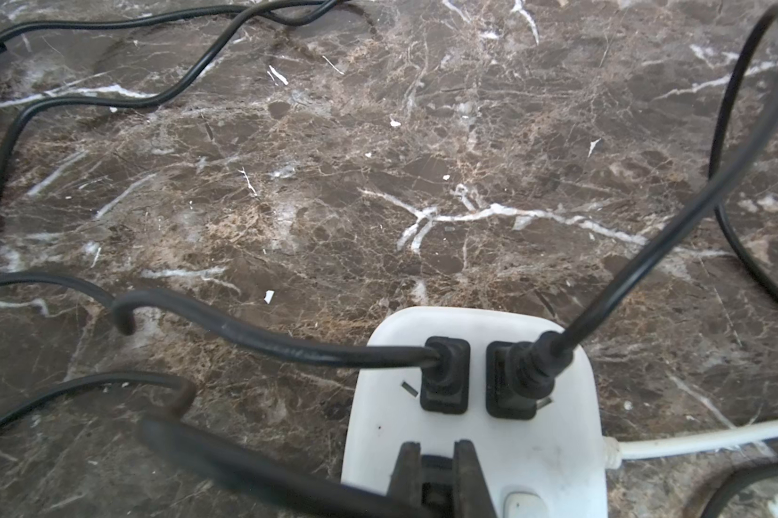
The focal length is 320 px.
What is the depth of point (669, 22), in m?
0.263
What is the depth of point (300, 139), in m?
0.218
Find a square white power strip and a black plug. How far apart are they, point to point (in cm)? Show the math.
Square white power strip: at (542, 460), depth ~ 11.9 cm
Black plug: at (526, 366), depth ~ 10.2 cm
Difference across the image ~ 3.9 cm
Depth difference = 11.9 - 10.2 = 1.7 cm
Straight-line distance = sqrt(difference across the image**2 + depth difference**2) = sqrt(3.9**2 + 1.7**2) = 4.3 cm
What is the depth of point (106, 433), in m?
0.150
